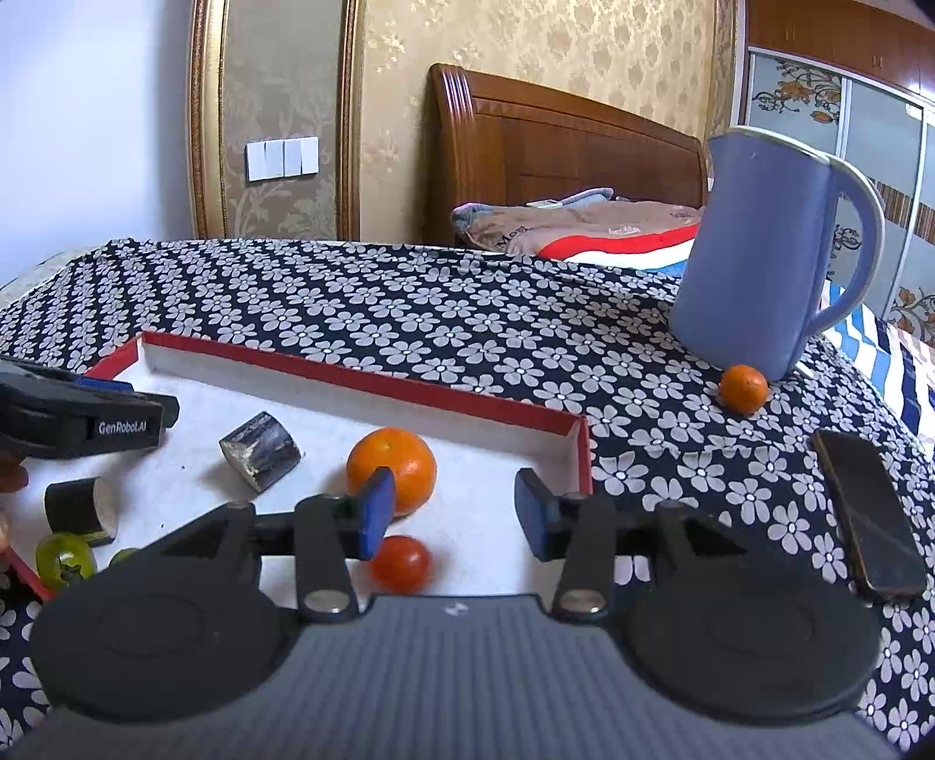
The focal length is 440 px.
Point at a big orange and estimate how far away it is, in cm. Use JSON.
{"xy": [397, 449], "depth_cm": 19.9}
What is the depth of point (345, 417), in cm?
26.0
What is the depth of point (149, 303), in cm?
40.4
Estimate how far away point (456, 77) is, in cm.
101.6
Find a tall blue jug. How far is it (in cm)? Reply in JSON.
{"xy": [748, 296], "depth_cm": 33.3}
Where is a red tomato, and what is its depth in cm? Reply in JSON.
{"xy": [401, 568], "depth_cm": 14.5}
